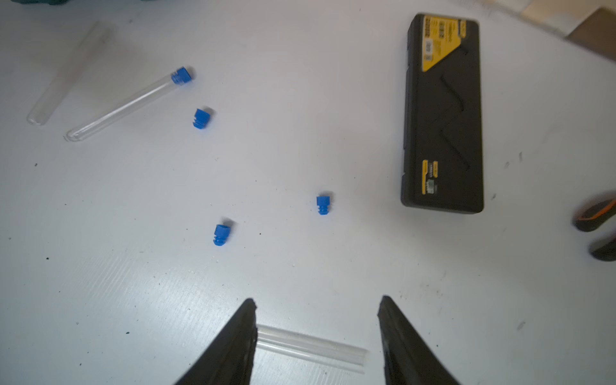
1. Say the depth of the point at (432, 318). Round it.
~0.26 meters
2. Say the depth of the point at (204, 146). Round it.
~0.28 meters
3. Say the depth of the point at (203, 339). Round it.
~0.24 meters
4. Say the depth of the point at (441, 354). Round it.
~0.25 meters
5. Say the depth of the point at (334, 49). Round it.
~0.32 meters
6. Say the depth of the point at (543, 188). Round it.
~0.29 meters
